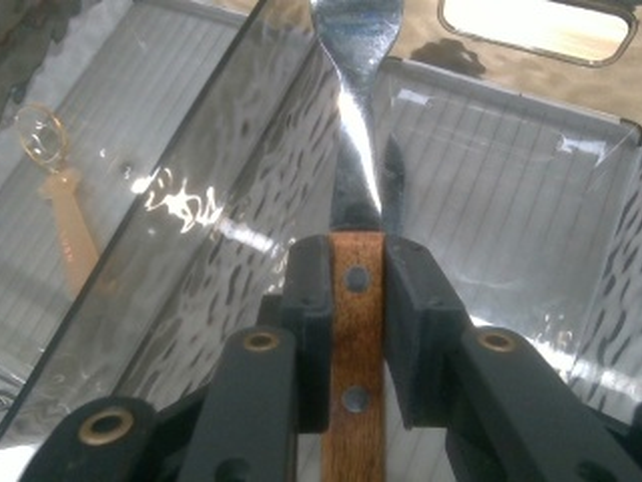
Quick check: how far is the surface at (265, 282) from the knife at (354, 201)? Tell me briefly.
My estimate is 14 cm.

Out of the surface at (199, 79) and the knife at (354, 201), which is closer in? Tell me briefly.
That's the knife at (354, 201).

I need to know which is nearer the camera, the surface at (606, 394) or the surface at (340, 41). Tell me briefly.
Pretty sure it's the surface at (340, 41).

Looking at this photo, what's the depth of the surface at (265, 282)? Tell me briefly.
22 cm.

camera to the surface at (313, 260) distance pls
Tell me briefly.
Around 8 cm.

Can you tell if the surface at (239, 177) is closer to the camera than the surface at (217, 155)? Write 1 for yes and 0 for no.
1

